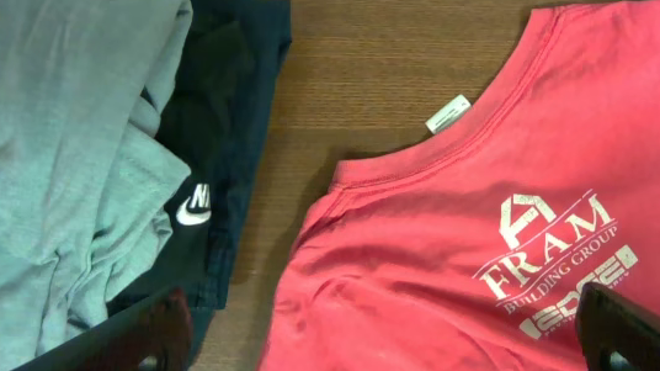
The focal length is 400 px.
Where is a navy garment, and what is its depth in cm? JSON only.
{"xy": [260, 14], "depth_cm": 24.1}
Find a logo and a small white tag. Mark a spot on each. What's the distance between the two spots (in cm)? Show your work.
Logo: at (190, 218), depth ≈ 23.6 cm
Small white tag: at (454, 109), depth ≈ 28.4 cm
Offset across the image ≈ 17.9 cm
Depth offset = 28.4 - 23.6 = 4.8 cm
Straight-line distance = √(offset across the image² + depth offset²) = √(17.9² + 4.8²) = 18.5 cm
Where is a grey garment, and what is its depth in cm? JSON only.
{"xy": [88, 35], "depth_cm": 19.5}
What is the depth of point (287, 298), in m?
0.270
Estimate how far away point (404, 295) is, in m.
0.273
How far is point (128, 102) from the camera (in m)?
0.195
